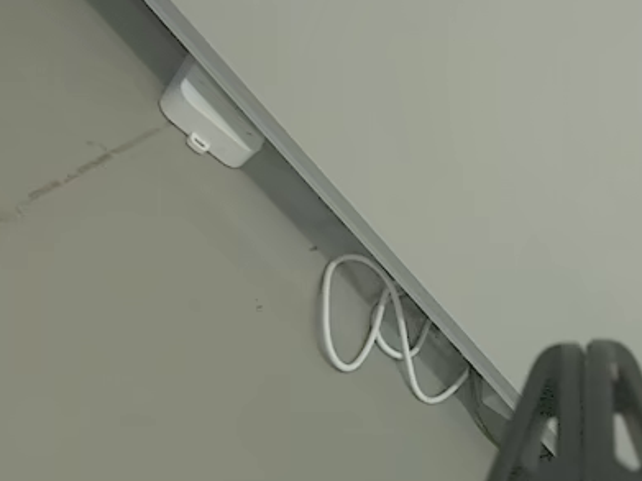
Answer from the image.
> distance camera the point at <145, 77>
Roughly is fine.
I'd say 875 mm.
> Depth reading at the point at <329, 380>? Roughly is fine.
826 mm from the camera.
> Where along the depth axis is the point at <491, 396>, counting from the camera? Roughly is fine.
Around 933 mm.
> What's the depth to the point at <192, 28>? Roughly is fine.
829 mm, roughly.
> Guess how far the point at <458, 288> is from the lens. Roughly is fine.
845 mm.
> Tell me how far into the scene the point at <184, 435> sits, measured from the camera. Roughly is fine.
I'd say 693 mm.
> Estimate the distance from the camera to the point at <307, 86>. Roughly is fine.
806 mm or so.
